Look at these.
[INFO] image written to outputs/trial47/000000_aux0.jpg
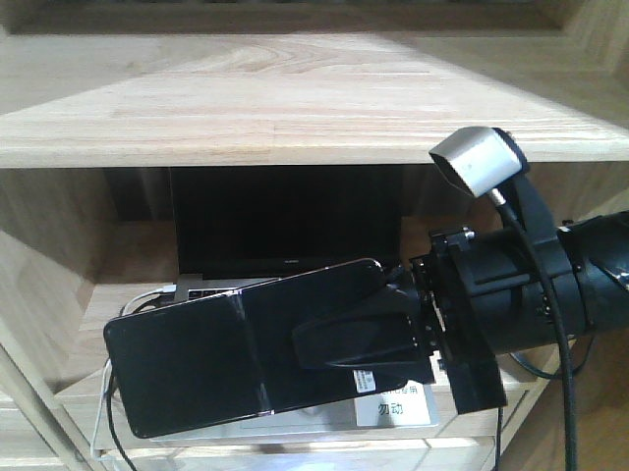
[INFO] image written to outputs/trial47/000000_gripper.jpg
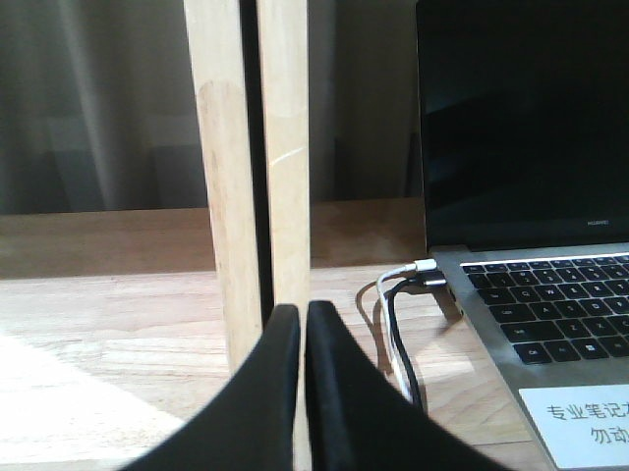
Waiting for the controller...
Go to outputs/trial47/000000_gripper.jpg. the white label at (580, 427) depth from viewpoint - 10.4 inches
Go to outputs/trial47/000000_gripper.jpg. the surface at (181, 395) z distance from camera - 11.9 inches
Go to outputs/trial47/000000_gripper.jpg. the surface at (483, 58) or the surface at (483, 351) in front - the surface at (483, 351)
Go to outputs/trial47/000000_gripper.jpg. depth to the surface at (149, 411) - 11.5 inches
